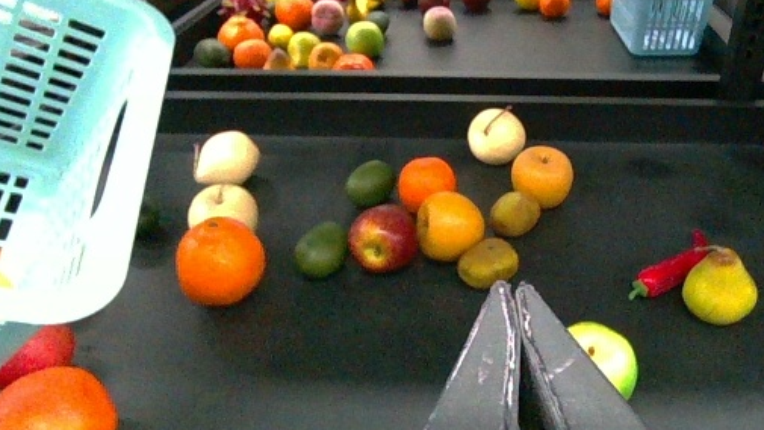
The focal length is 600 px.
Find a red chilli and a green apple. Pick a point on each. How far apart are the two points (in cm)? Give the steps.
Red chilli: pixel (669, 271), depth ≈ 68.9 cm
Green apple: pixel (605, 352), depth ≈ 54.1 cm
Gap in the image plane ≈ 11.9 cm
Depth gap = 68.9 - 54.1 = 14.8 cm
Total distance = √(gap in the image plane² + depth gap²) = √(11.9² + 14.8²) = 19.0 cm
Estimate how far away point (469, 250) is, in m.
0.712
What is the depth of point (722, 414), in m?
0.559
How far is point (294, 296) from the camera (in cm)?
69.7
